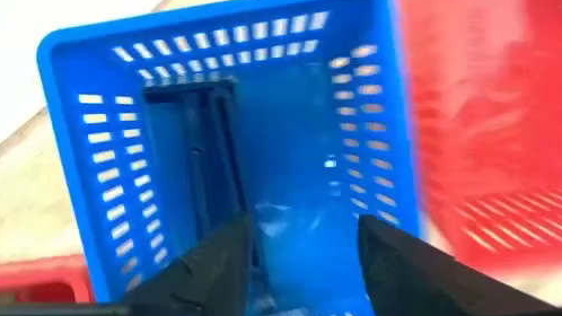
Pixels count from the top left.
Input: How big is the gap between the gripper tips and the blue basket at x=77, y=60? (Unit: inches) Roughly is fine. Number only.
Output: 4
Input: Camera distance of the dark stick at x=209, y=143? (Unit: inches) Roughly is fine. Number only.
Output: 7
Input: Would you say the dark stick at x=209, y=143 is left or right of the gripper?
Output: left
